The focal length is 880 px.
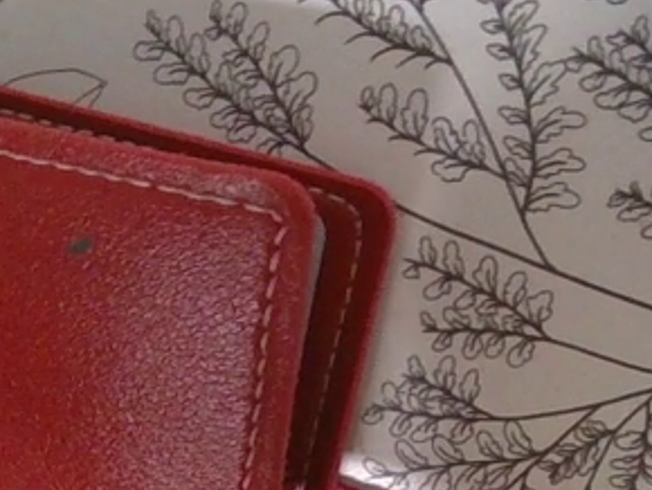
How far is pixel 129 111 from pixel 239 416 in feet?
0.15

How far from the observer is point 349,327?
10.6cm

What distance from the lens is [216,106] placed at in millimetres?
112

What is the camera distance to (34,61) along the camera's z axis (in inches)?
4.69

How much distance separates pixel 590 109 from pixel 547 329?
0.085 feet

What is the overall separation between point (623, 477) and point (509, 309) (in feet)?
0.08

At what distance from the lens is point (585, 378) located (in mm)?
104

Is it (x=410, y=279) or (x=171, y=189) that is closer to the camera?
(x=171, y=189)

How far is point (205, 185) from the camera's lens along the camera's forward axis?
8.6cm

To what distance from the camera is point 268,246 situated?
86 mm

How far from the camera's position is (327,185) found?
10.7 centimetres

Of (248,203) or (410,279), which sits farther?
(410,279)

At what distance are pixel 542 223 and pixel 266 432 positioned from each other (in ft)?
0.13

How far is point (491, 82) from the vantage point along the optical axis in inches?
4.01

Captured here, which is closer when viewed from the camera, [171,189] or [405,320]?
[171,189]

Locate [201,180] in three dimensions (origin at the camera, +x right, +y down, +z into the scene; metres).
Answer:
(-0.012, -0.006, 0.086)

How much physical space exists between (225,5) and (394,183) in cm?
3.0

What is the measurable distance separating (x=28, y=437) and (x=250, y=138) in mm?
45

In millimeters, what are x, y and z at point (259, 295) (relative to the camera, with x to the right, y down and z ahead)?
(-7, 5, 87)

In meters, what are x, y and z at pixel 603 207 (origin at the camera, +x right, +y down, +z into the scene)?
(0.032, -0.004, 0.100)

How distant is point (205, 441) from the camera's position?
94mm
